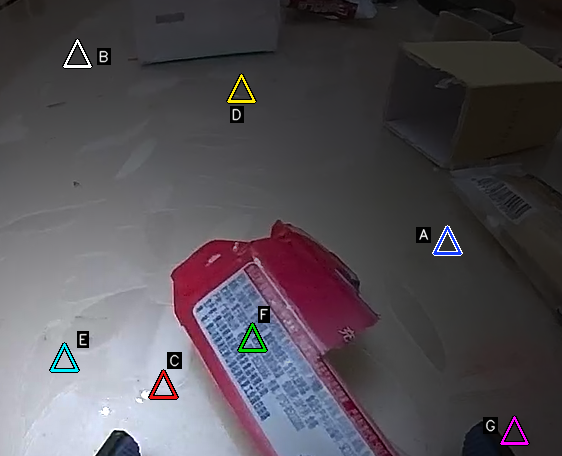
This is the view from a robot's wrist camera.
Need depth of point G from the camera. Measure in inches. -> 5
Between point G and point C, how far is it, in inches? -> 4
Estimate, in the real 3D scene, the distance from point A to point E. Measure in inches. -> 6
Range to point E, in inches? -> 5
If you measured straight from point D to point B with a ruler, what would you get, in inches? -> 6
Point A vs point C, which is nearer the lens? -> point C
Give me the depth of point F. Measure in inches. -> 5
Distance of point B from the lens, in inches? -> 12
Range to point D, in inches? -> 10
